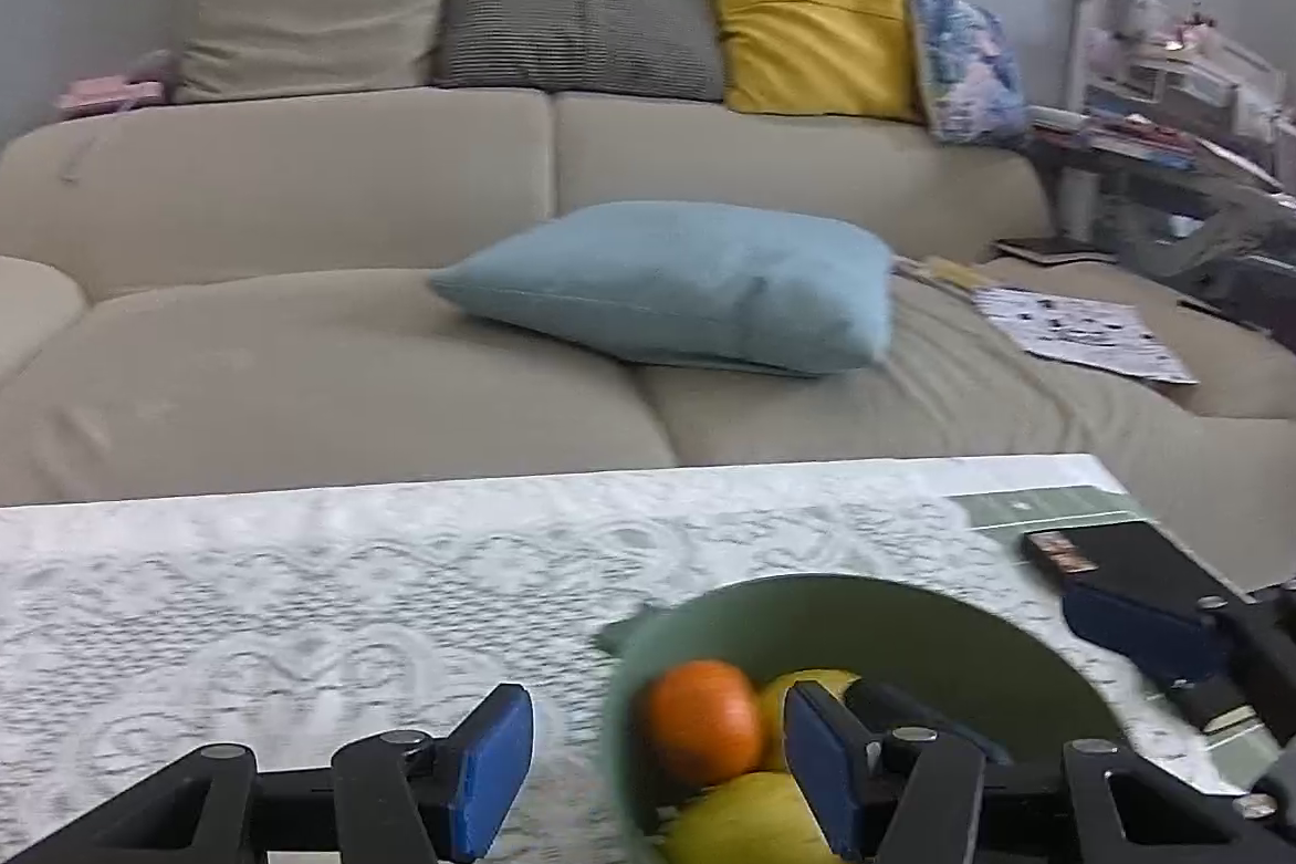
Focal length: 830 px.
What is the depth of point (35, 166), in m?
0.945
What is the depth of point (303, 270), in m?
1.108
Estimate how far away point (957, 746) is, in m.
0.102
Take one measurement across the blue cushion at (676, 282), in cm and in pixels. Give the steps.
Physical size ≈ 43.6 cm
Edge pixels: (455, 266), (889, 299)
Size in pixels = √((889 - 455)² + (299 - 266)²) = 435 px
